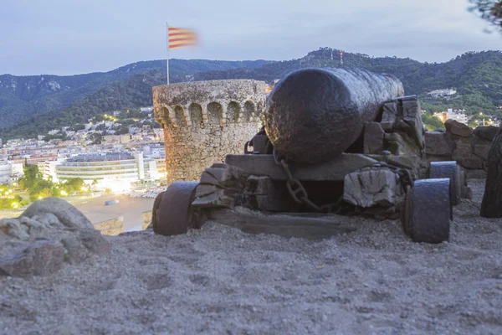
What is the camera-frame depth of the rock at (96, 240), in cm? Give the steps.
Opposite edges: (83, 229), (105, 253)
True size across the view ≈ 19.3 cm
Apparent size = √((105 − 83)² + (253 − 229)²) = 33 px
Focal length ≈ 530 px
Depth = focal length × true size ÷ apparent size = 530 × 19.3 ÷ 33 = 310.0 cm
